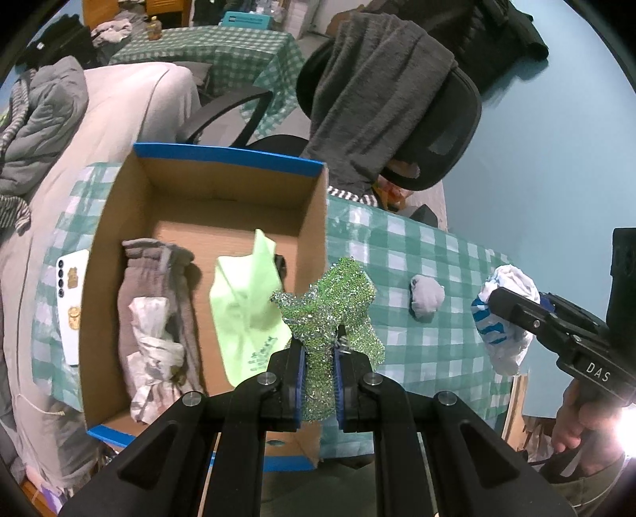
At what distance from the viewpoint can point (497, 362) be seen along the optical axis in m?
0.14

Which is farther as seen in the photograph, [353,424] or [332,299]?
[332,299]

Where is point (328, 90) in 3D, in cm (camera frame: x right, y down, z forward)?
(3.0, -44.2, 48.7)

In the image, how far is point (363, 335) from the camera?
0.12 metres

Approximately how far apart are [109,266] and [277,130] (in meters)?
1.31

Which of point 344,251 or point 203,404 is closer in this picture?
point 203,404

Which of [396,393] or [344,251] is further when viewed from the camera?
[344,251]

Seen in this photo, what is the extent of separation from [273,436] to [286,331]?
13.3cm

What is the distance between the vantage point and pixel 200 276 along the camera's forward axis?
28.5cm

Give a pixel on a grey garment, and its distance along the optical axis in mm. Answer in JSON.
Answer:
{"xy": [155, 286], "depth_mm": 219}

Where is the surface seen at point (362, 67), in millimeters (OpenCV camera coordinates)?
(105, -465, 414)

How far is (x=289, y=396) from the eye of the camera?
0.242ft

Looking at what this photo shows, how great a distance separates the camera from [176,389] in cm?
20.4

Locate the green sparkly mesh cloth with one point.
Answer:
(330,306)

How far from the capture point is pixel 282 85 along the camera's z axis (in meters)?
1.11

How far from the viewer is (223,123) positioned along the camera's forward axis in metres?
1.15

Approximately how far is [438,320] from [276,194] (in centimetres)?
32.8

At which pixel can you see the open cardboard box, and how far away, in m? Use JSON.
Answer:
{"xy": [314, 223], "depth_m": 0.260}

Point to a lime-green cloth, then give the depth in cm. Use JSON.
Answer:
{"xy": [243, 302], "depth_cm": 26.1}

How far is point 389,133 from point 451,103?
0.18 metres

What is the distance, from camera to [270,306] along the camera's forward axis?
266 millimetres
